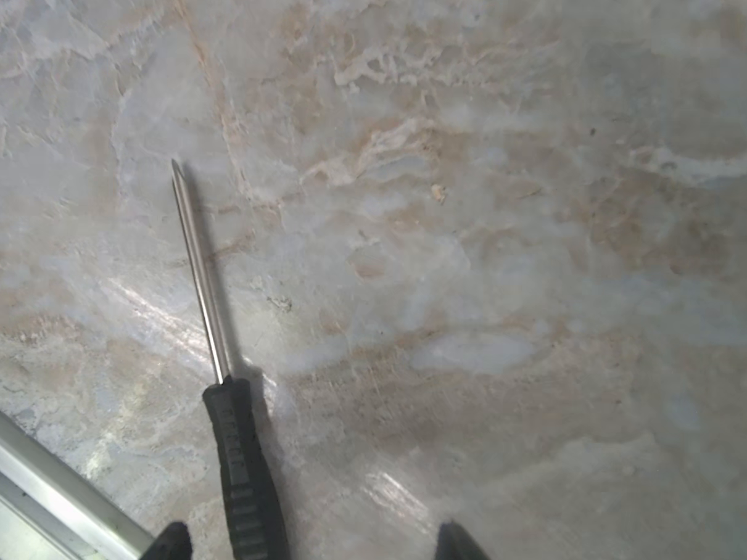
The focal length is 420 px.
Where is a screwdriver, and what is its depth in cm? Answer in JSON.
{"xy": [248, 485], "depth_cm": 13.7}
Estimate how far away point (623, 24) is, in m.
0.121
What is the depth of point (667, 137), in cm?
12.2
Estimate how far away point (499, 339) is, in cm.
13.3
